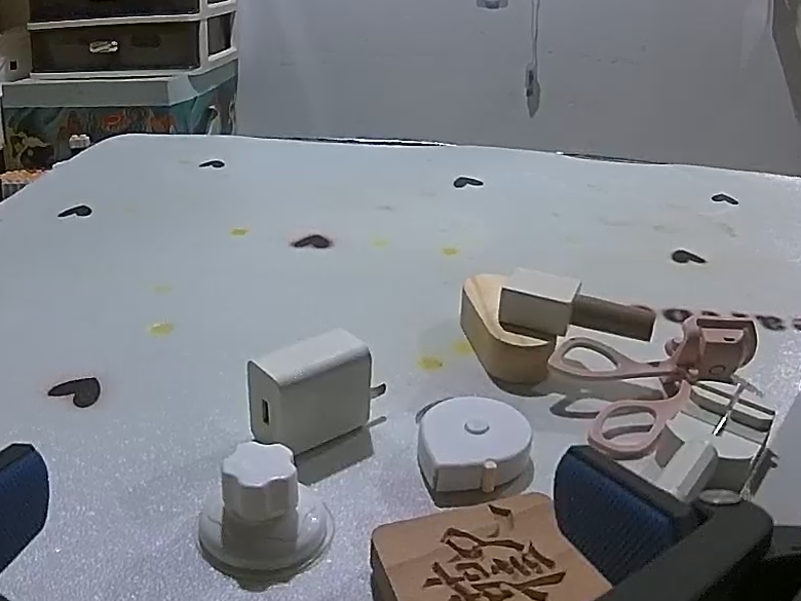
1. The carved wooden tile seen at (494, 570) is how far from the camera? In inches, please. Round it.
Estimated at 10 in.
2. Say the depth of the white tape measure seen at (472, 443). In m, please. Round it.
I'd say 0.33 m.
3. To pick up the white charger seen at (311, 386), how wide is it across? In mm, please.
The white charger seen at (311, 386): about 60 mm.
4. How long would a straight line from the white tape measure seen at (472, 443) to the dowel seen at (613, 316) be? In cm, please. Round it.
Somewhere around 12 cm.
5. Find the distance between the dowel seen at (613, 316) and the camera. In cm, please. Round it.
Its depth is about 39 cm.
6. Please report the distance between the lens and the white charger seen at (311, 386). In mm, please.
It's 342 mm away.
